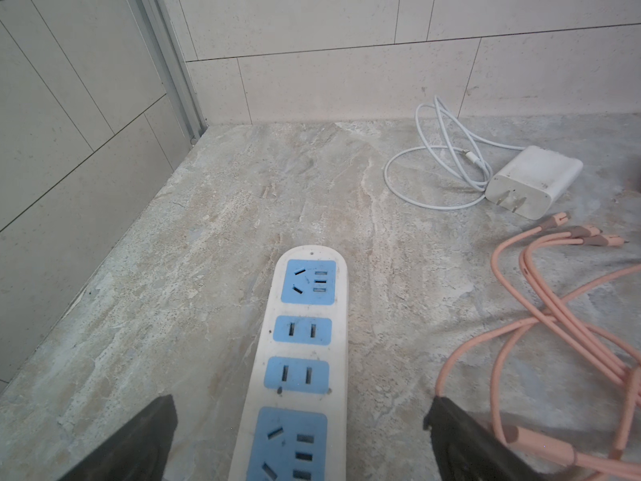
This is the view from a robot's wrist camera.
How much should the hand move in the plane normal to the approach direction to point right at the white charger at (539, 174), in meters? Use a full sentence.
To center the white charger at (539, 174) on the tool axis, the gripper moves 0.201 m right and 0.044 m up.
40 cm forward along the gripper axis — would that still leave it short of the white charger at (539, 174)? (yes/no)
No.
